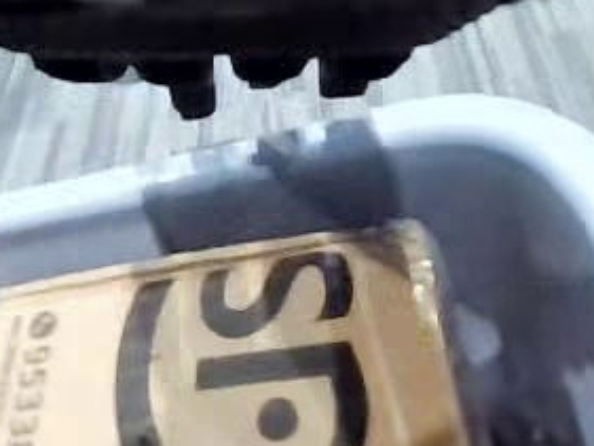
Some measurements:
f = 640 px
The photo places the surface at (381, 402) at a depth of 14.9 centimetres.
The surface at (261, 428) and the surface at (381, 402) are 2.7 centimetres apart.
The distance from the camera to the surface at (39, 358) exceeds that to the surface at (261, 53) by 9.2 centimetres.
By my estimate, the surface at (199, 394) is 15.4 centimetres from the camera.
From the lens, the surface at (45, 305) is about 17.5 centimetres away.
